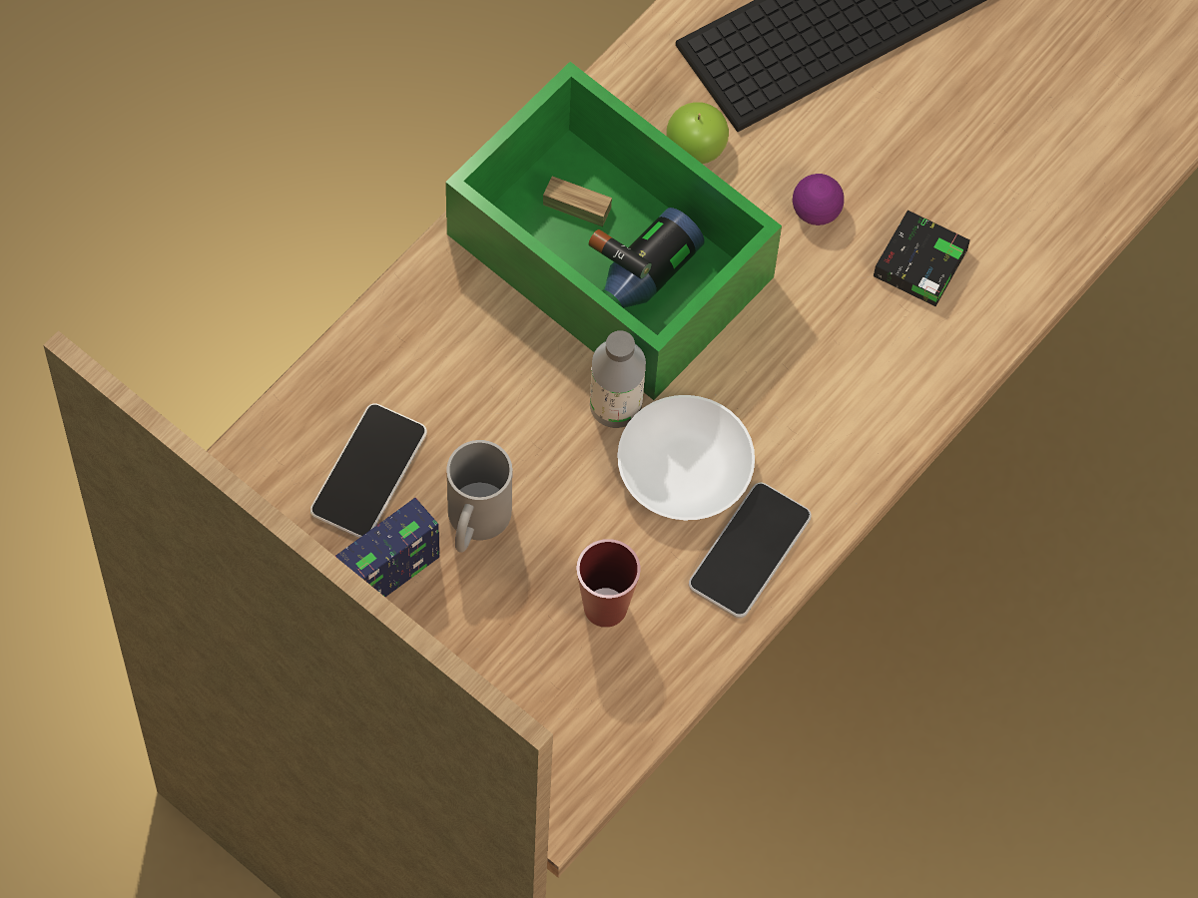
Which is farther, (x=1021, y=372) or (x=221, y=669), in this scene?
(x=1021, y=372)

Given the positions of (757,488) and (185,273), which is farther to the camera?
(185,273)

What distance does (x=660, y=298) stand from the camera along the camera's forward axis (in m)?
3.949

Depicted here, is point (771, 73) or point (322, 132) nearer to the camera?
point (771, 73)

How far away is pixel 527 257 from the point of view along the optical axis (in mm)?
3861

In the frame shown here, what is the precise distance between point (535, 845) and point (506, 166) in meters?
0.838

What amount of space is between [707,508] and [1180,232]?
129.7cm

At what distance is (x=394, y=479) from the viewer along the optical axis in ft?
12.619

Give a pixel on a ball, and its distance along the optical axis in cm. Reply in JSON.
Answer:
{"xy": [818, 199], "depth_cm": 394.8}

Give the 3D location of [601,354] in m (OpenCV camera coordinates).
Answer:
(0.003, -0.098, 3.788)

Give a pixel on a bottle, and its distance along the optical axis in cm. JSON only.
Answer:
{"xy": [663, 253], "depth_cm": 391.2}

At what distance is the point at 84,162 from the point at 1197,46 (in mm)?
1579

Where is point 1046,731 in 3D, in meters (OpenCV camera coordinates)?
(0.565, 0.357, 4.590)

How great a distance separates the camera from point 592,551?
372.5 centimetres

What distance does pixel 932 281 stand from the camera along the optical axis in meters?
3.941

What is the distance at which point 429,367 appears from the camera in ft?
12.830

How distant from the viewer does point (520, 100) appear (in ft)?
16.230

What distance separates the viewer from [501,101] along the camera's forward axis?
194.70 inches

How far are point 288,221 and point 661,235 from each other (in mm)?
1062
